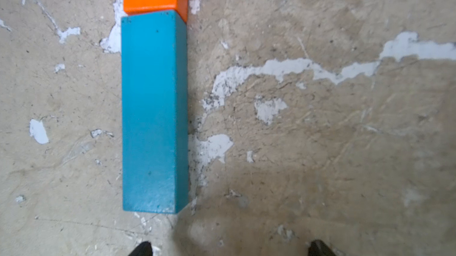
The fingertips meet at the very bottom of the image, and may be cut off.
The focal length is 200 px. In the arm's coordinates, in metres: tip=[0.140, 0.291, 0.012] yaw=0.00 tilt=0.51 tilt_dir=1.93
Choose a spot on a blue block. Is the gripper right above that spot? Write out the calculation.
Blue block: pixel (154, 32)
Spot straight below the gripper: (233, 242)
Gap right in the picture ≈ -0.037 m
Gap up in the picture ≈ 0.098 m
Picture right, in the arm's axes = (cos(yaw), sin(yaw)) = (cos(0.00), sin(0.00)) = (1.000, 0.000)
Picture up, in the arm's axes = (-sin(yaw), cos(yaw)) = (0.000, 1.000)
Move = gap right × picture right + gap up × picture up = -0.037 × (1.000, 0.000) + 0.098 × (0.000, 1.000) = (-0.037, 0.098) m
Target = tip + move = (0.140, 0.291) + (-0.037, 0.098) = (0.103, 0.389) m
Length of the move = √((-0.037)² + 0.098²) = 0.105 m
Lined up (within 0.02 m)? 0.105 ≥ 0.02, so no
